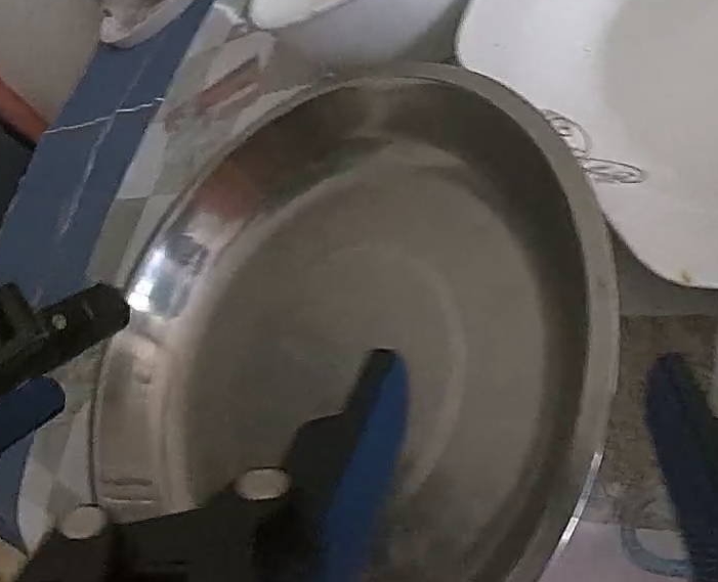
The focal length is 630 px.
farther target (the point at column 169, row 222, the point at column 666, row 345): point at column 169, row 222
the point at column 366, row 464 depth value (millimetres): 95
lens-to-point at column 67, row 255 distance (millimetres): 446
